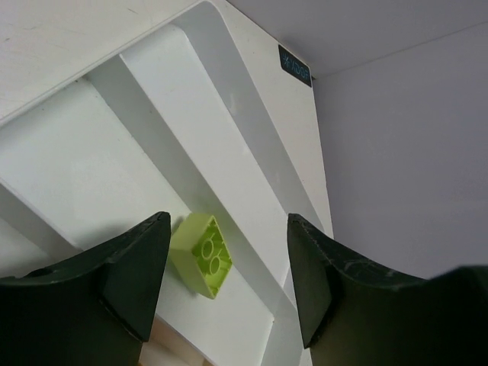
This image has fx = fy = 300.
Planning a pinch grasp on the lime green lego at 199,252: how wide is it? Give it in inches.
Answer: About 1.4 in.
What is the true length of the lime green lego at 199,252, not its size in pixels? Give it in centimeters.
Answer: About 5.2 cm.
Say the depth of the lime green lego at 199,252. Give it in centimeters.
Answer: About 17.4 cm.
